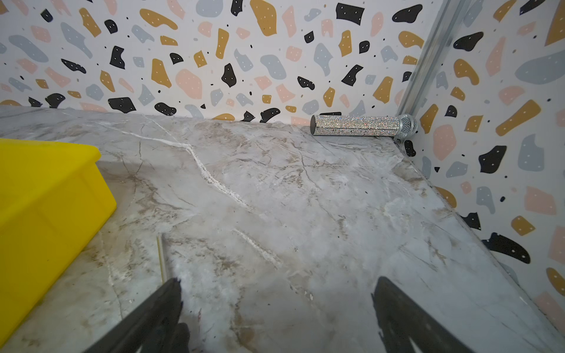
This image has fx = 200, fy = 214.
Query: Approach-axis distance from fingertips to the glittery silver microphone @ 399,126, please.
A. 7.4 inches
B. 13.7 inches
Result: B
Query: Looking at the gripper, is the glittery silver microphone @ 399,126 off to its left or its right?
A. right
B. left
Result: A
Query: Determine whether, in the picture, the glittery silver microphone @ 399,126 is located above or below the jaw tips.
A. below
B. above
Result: B
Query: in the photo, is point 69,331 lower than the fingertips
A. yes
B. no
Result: A
